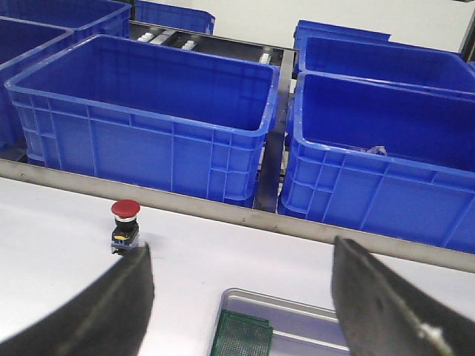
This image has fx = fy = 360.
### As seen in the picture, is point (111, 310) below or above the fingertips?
below

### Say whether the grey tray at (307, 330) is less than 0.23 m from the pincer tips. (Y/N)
N

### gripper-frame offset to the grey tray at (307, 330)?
right by 0.085 m / down by 0.276 m / forward by 0.260 m

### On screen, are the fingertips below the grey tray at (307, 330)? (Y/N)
N

